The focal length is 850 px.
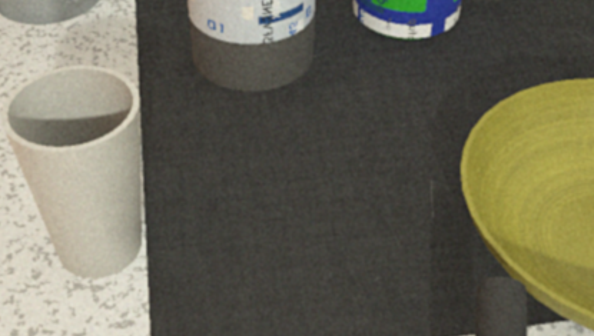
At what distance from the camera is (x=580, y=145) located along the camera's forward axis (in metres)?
0.52

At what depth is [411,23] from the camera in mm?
615

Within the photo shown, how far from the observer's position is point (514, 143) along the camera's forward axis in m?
0.51

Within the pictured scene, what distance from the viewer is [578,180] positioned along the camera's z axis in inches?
20.37

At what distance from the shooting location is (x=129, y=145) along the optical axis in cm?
41.6

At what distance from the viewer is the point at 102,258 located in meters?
0.46
